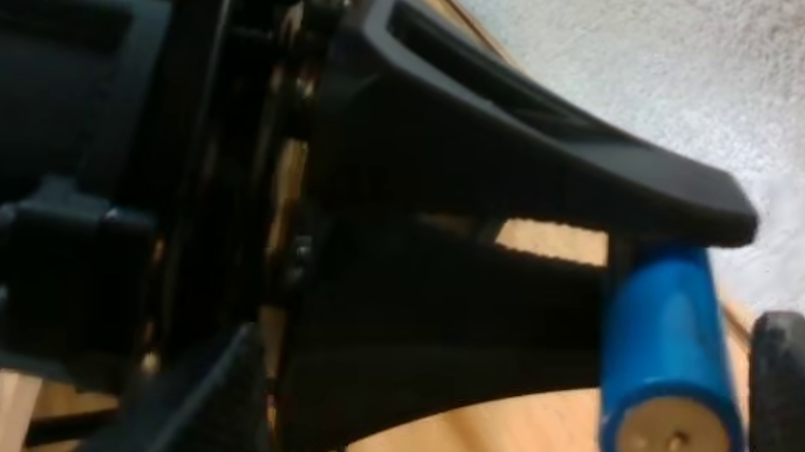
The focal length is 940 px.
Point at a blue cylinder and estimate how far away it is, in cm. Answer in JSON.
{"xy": [669, 401], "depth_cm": 12.7}
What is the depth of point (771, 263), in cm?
38.3
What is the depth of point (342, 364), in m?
0.159
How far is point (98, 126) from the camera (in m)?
0.131
